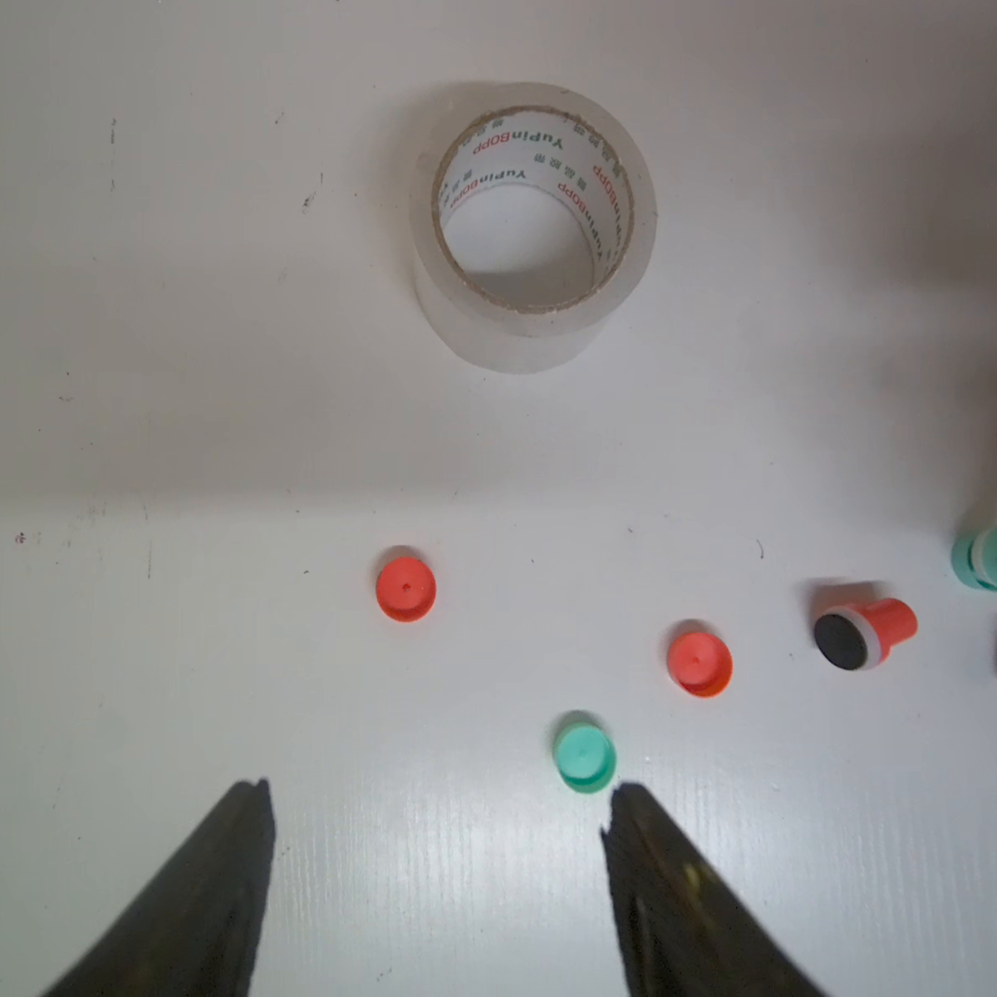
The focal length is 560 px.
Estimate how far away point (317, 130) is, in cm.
26.6
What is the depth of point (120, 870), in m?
0.236
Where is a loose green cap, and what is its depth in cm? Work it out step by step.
Location: (586, 754)
Endpoints: (569, 725), (601, 789)
Size in pixels = √((601 − 569)² + (789 − 725)²) = 72 px
True size ≈ 2.9 cm
Distance from the camera = focal length × true size / size in pixels = 560 × 2.9 / 72 = 22.6 cm
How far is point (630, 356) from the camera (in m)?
0.261
